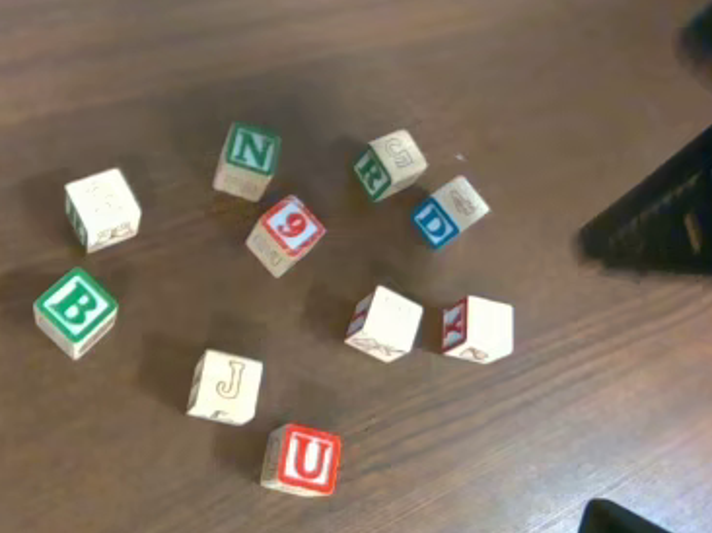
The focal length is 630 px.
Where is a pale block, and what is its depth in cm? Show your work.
Pixel: (220, 395)
Endpoints: (218, 421), (233, 355)
Span in the image = sqrt((233 - 218)^2 + (421 - 355)^2) = 68 px
Actual span ≈ 3.5 cm
Depth = focal length * actual span / span in the image = 630 * 3.5 / 68 = 32.4 cm
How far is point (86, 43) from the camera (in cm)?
39.6
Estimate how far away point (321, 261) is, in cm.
39.4
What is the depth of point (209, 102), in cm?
40.8
